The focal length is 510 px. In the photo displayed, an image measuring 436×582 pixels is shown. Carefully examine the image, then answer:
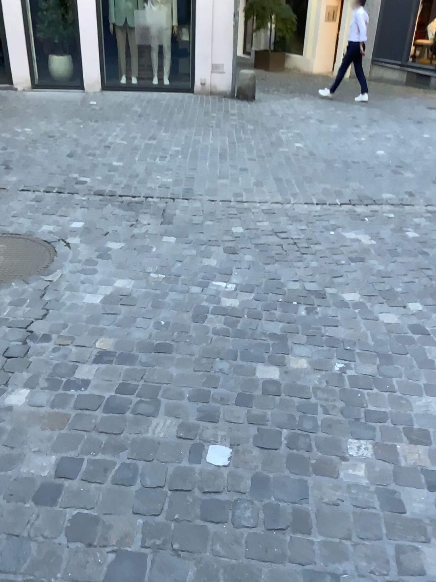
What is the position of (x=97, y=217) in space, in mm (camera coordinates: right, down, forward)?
(-887, -541, 3749)

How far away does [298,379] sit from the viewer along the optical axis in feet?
6.99

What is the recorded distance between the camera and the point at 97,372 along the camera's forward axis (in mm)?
2112

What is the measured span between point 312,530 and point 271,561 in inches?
6.4

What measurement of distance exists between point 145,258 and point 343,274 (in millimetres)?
1206

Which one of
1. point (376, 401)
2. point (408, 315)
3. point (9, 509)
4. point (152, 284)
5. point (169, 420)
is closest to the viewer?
point (9, 509)

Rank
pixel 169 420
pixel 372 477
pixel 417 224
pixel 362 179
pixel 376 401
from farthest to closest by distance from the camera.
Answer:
pixel 362 179
pixel 417 224
pixel 376 401
pixel 169 420
pixel 372 477

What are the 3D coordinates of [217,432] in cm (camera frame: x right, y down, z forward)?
(0, 51, 183)

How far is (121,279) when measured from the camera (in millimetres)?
2872

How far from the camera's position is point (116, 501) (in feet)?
5.09

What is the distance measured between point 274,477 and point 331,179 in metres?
3.65

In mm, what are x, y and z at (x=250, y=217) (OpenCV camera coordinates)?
(246, -558, 3876)

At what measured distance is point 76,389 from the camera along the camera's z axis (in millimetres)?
2010

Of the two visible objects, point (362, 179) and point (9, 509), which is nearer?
point (9, 509)

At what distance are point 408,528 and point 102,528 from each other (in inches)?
35.2

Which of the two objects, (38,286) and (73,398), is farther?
(38,286)

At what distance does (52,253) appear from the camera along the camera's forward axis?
3.17m

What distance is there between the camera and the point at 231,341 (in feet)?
7.78

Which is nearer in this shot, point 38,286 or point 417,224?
point 38,286

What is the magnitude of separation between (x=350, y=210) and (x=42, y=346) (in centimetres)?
275

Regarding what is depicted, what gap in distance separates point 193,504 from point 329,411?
2.20ft

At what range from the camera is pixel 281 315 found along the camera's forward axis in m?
2.60

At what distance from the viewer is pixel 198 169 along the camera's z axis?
16.4ft
